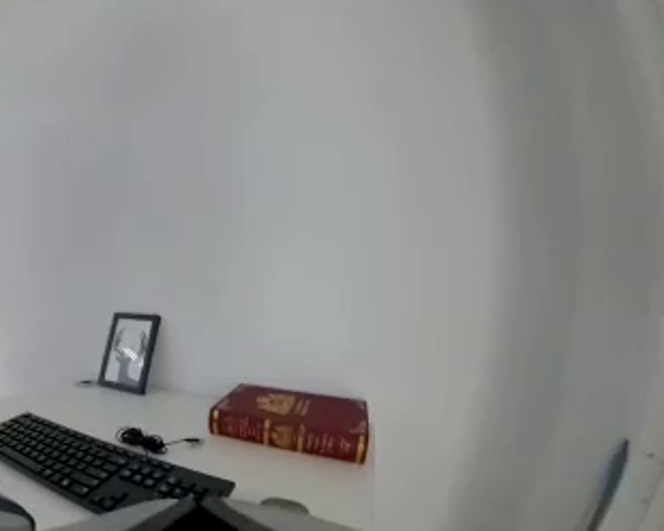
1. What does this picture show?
A white desk against a plain wall, with a keyboard, a coiled cable, a thick book and a small framed picture on it.
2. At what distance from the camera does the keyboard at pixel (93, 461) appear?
294 mm.
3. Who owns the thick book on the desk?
I can't tell from the photo who owns the book.
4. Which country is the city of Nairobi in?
Kenya
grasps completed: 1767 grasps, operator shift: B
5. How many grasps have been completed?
1767 grasps have been completed.
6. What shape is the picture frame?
Rectangular
